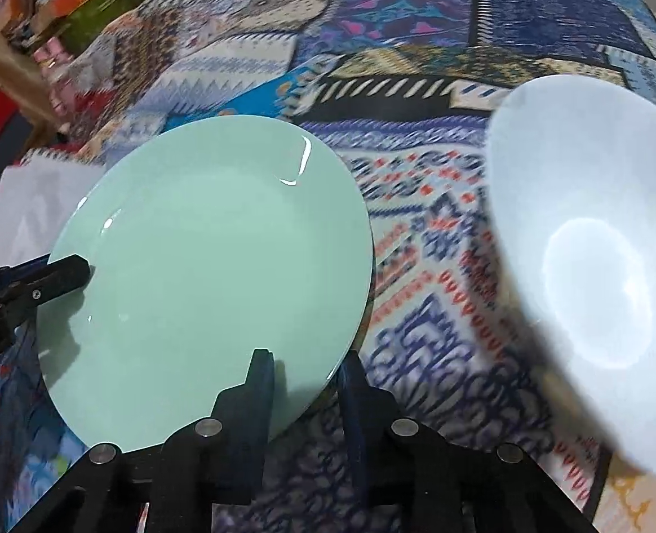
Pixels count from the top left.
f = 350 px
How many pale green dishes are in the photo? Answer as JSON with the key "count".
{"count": 1}
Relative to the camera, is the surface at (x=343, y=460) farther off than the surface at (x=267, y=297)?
no
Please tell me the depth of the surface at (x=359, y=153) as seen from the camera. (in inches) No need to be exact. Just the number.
6
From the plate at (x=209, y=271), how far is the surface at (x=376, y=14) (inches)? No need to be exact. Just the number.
15
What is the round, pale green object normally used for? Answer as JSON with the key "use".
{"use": "serving or eating food"}
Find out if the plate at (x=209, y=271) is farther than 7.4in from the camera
no
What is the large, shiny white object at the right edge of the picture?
A white bowl or dish
